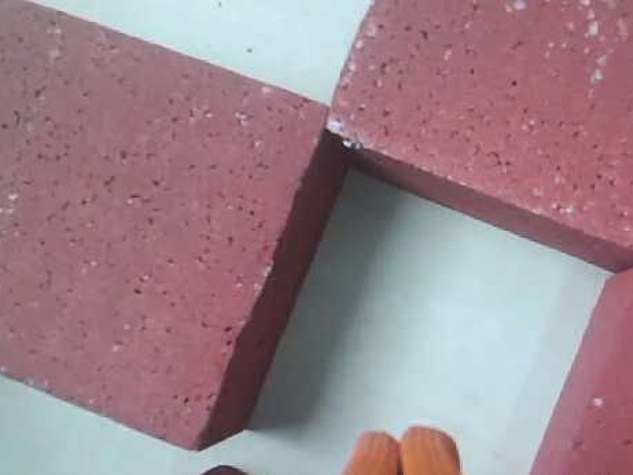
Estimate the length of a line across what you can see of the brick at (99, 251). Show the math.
True size ≈ 11.4 cm
Opposite edges: (51, 391), (169, 51)
Size in pixels = sqrt((169 - 51)^2 + (391 - 51)^2) = 360 px
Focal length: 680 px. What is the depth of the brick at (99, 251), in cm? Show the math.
Depth = focal length * true size / size in pixels = 680 * 11.4 / 360 = 21.5 cm
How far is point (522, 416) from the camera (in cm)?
25.0
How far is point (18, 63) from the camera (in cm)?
22.1
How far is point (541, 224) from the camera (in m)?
0.217
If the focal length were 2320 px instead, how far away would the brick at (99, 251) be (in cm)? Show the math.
Depth = focal length * true size / size in pixels = 2320 * 11.4 / 360 = 73.5 cm
